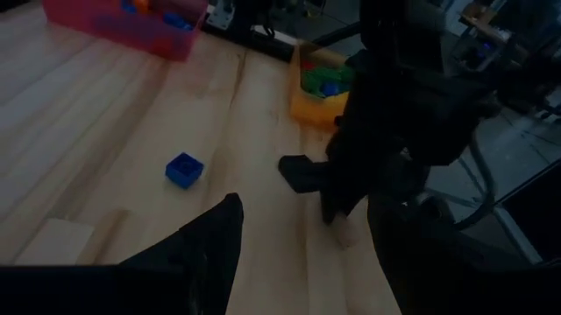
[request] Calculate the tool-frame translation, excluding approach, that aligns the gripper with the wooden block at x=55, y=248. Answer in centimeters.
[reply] left by 21.8cm, then down by 10.8cm
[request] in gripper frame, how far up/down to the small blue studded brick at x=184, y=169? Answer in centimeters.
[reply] down by 7.4cm
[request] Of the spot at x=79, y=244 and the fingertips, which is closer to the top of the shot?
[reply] the fingertips
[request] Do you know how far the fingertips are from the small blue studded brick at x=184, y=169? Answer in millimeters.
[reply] roughly 271mm
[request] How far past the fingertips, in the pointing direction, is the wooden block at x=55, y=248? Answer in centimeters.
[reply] roughly 11.7cm
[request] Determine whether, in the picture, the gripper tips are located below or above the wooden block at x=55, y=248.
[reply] above
